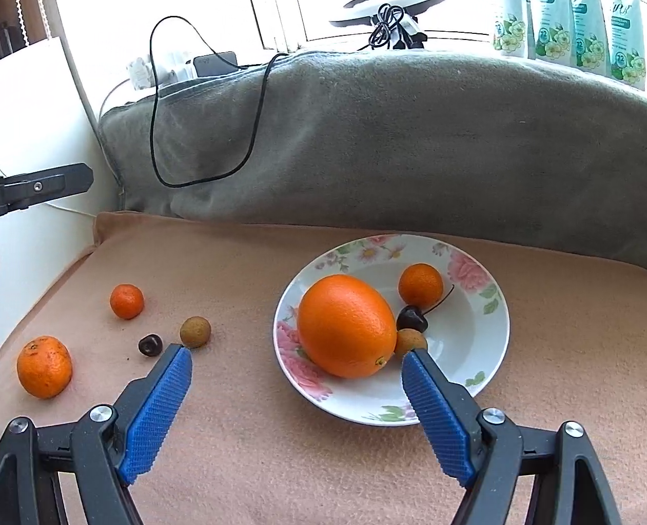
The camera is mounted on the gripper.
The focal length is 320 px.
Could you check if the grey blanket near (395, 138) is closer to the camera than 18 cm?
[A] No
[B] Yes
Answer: [A]
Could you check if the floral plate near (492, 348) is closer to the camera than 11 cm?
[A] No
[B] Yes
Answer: [A]
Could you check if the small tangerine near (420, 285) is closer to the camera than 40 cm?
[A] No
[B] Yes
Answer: [B]
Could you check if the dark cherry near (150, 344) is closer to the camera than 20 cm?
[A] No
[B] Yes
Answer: [A]
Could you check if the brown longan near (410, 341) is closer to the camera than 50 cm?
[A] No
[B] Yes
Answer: [B]
